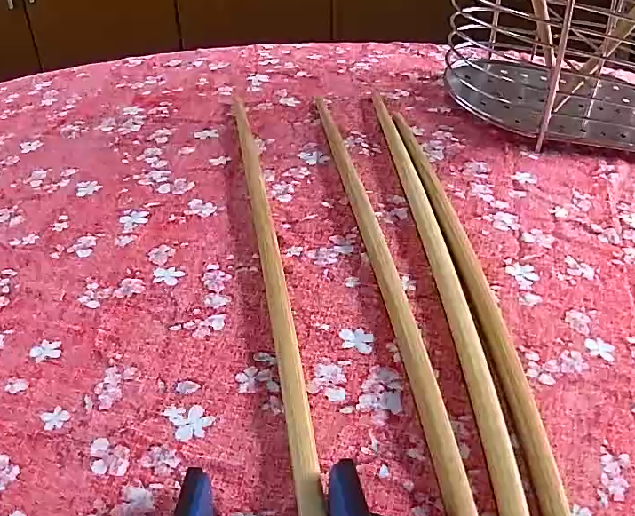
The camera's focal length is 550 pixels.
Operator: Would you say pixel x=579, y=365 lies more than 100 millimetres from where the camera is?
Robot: yep
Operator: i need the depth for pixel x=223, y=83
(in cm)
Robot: Around 29.4 centimetres.
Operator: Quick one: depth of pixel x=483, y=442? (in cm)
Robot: Its depth is about 13.2 centimetres.
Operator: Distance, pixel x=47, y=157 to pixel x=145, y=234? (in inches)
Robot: About 3.6 inches apart.
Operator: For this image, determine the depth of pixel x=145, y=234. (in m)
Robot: Roughly 0.197 metres from the viewpoint.
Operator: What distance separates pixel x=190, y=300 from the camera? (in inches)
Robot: 6.8 inches.
